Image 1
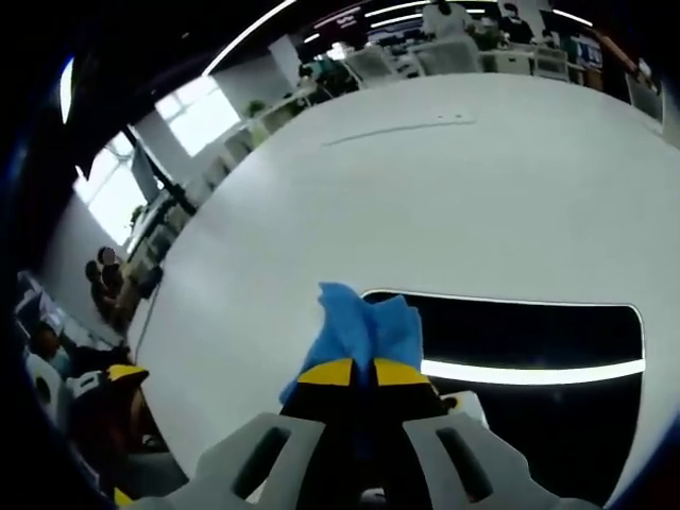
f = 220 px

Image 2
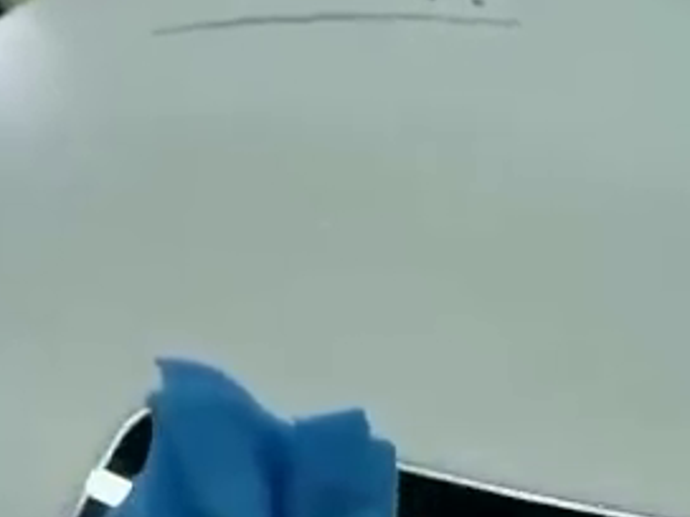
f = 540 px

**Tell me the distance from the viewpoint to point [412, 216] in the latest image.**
Roughly 8.2 inches.

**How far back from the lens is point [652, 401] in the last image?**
That's 5.7 inches.

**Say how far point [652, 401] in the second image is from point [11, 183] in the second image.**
It's about 13.3 inches.

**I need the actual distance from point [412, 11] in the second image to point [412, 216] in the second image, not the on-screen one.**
Roughly 8.7 inches in a straight line.

